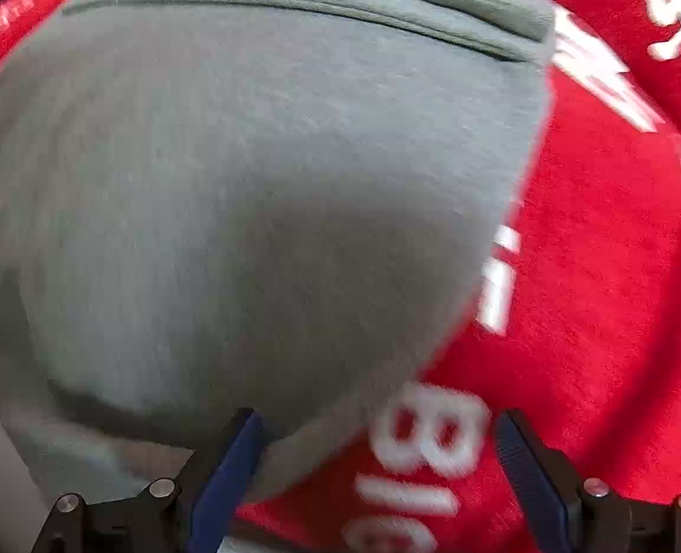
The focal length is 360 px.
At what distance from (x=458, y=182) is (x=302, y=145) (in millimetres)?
70

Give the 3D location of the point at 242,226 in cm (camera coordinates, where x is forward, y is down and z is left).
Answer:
(13.8, -2.0, 3.9)

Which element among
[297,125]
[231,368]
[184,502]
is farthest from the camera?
[297,125]

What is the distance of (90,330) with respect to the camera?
4.88 inches

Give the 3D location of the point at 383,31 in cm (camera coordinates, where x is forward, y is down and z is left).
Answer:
(17.7, -14.6, -2.1)

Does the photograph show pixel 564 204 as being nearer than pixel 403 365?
No

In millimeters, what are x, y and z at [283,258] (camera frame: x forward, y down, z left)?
(136, -7, 22)

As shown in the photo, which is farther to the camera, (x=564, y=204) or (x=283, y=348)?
(x=564, y=204)

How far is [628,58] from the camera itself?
26.5 centimetres

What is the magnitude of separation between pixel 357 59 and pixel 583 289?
0.539 feet

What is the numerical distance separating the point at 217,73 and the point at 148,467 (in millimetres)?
184

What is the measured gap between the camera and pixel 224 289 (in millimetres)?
132

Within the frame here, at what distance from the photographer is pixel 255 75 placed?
16.1 cm

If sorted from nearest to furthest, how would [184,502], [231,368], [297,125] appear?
[184,502], [231,368], [297,125]

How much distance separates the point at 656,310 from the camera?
0.146 metres

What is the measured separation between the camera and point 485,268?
0.468 feet

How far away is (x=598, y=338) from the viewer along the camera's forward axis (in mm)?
138

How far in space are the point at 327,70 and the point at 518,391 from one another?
175 millimetres

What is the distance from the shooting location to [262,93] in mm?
157

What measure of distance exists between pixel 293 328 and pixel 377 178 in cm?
7.0

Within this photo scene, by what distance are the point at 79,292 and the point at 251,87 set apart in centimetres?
12.3

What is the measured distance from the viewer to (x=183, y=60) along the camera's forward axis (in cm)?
16.5
